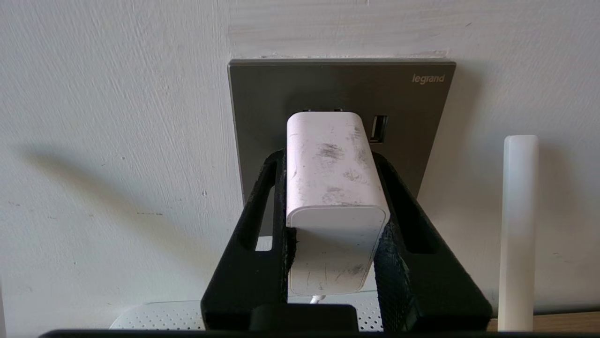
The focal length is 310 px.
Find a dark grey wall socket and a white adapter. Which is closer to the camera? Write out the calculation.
Dark grey wall socket: pixel (392, 90), depth ≈ 12.3 cm
White adapter: pixel (338, 210), depth ≈ 8.9 cm
Comparison: 8.9 < 12.3
Answer: white adapter
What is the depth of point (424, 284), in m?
0.07
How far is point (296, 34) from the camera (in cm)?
11.7
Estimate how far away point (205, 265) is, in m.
0.18
